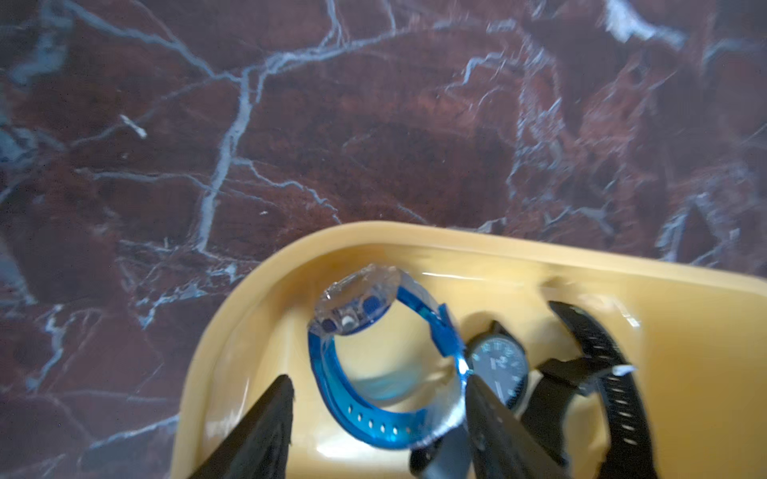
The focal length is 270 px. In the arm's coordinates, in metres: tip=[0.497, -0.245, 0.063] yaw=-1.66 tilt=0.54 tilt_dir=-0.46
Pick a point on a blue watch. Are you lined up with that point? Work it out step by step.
Blue watch: at (355, 301)
Where the gripper would land: (364, 347)
Gap right in the image ≈ -0.009 m
Gap up in the image ≈ 0.028 m
Image right, in the arm's axes = (cos(yaw), sin(yaw)) = (cos(-1.66), sin(-1.66)) = (-0.089, -0.996)
Image up, in the arm's axes = (-sin(yaw), cos(yaw)) = (0.996, -0.089)
Move = gap right · image right + gap up · image up = -0.009 · (-0.089, -0.996) + 0.028 · (0.996, -0.089) = (0.029, 0.006) m
Goal = tip + move = (0.497, -0.245) + (0.029, 0.006) = (0.526, -0.239) m
Length of the move = √(0.029² + 0.006²) = 0.030 m
Lined up (within 0.02 m)? 0.030 ≥ 0.02, so no
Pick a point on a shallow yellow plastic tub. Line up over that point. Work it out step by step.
Shallow yellow plastic tub: at (683, 316)
Where the gripper would land: (364, 347)
Gap right in the image ≈ 0.175 m
Gap up in the image ≈ 0.012 m
Image right, in the arm's axes = (cos(yaw), sin(yaw)) = (cos(-1.66), sin(-1.66)) = (-0.089, -0.996)
Image up, in the arm's axes = (-sin(yaw), cos(yaw)) = (0.996, -0.089)
Move = gap right · image right + gap up · image up = 0.175 · (-0.089, -0.996) + 0.012 · (0.996, -0.089) = (-0.004, -0.175) m
Goal = tip + move = (0.497, -0.245) + (-0.004, -0.175) = (0.493, -0.420) m
Length of the move = √((-0.004)² + (-0.175)²) = 0.175 m
Lined up before moving (within 0.02 m)? 0.175 ≥ 0.02, so no
